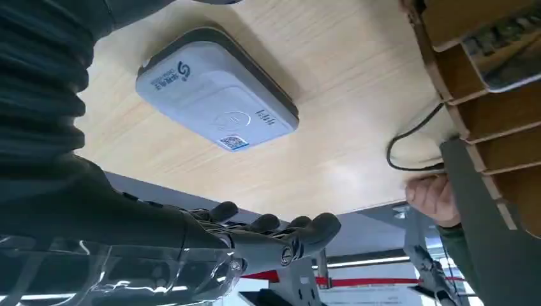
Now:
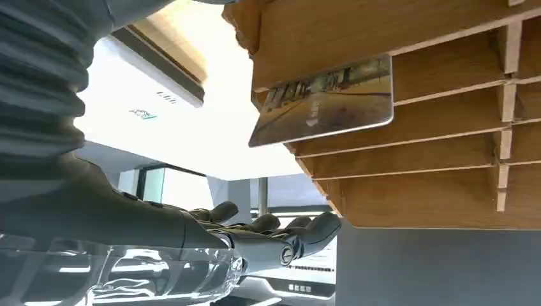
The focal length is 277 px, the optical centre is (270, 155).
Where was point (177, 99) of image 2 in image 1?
[275, 117]
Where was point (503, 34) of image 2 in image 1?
out of view
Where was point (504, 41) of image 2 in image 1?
out of view
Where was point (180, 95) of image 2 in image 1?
[280, 111]
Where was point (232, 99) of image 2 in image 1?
[323, 119]
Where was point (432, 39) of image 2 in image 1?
out of view
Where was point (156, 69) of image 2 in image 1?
[260, 84]
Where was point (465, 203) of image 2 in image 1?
out of view
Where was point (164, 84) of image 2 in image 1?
[266, 101]
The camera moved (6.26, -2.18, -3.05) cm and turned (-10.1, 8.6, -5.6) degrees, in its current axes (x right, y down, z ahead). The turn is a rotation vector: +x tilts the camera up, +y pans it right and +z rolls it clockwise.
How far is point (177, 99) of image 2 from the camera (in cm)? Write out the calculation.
In image 1: (275, 117)
Lens distortion: small
Without the rotation = (275, 117) rotated by (10.1, -8.6, 5.6) degrees = (239, 64)
Parallax in x = 239 - 177 = 62 px
Pixels from centre = 239 - 270 = -31 px
Depth = (focal length * move right - pixels from centre * move ahead) / parallax = (277 * 6.26 - (-31) * (-3.05)) / 62 = (1734.02 - 94.55) / 62 = 1639.47 / 62 = 26.4 cm
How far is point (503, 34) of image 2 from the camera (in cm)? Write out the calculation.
In image 1: out of view, so can't triangulate
Depth: about 9.8 cm
